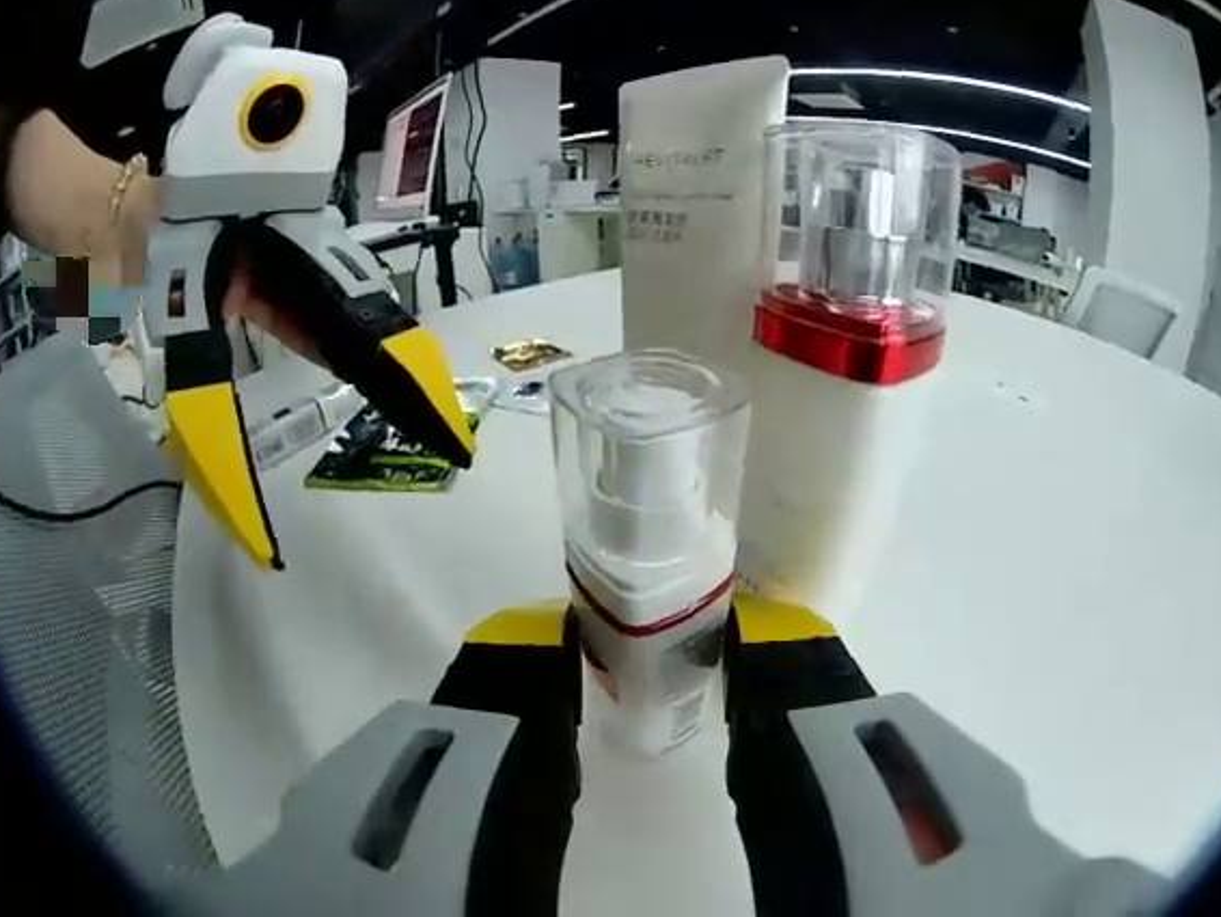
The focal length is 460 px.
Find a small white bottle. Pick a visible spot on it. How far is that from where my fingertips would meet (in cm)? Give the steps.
Where the fingertips would meet: pixel (691, 586), depth ≈ 12.8 cm
Small white bottle: pixel (648, 421), depth ≈ 6.3 cm
Ahead = object depth − fingertip depth = 6.3 − 12.8 = -6.5 cm
Right of the fingertips ≈ -1.2 cm
Down from the fingertips ≈ -5.2 cm
Distance = √(ahead² + right² + down²) = √((-6.5)² + (-1.2)² + (-5.2)²) = 8.4 cm
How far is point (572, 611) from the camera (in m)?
0.096
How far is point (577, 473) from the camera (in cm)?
7.2
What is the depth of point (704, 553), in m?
0.076
